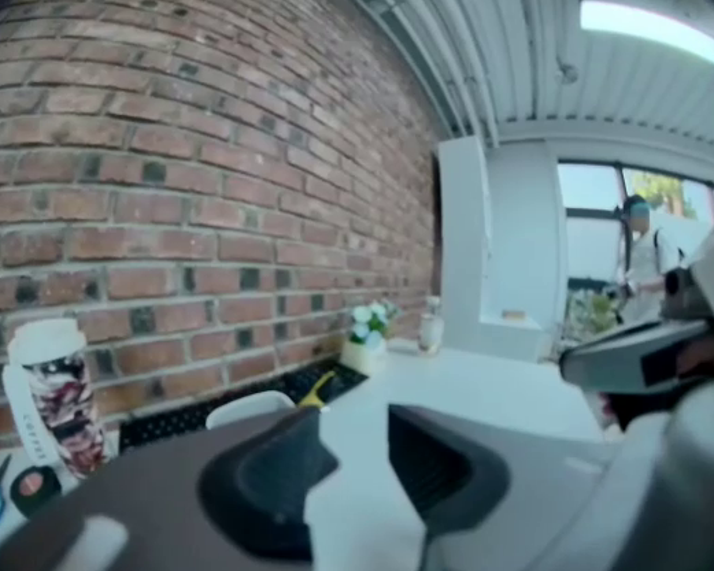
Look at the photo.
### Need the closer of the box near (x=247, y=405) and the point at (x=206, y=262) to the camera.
Looking at the box near (x=247, y=405) and the point at (x=206, y=262), what sits nearer the lens is the box near (x=247, y=405).

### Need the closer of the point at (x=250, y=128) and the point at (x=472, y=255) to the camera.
Looking at the point at (x=250, y=128) and the point at (x=472, y=255), what sits nearer the lens is the point at (x=250, y=128).

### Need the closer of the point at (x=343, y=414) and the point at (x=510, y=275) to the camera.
Looking at the point at (x=343, y=414) and the point at (x=510, y=275), what sits nearer the lens is the point at (x=343, y=414).

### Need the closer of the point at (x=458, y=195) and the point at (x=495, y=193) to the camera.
Looking at the point at (x=458, y=195) and the point at (x=495, y=193), what sits nearer the lens is the point at (x=458, y=195).

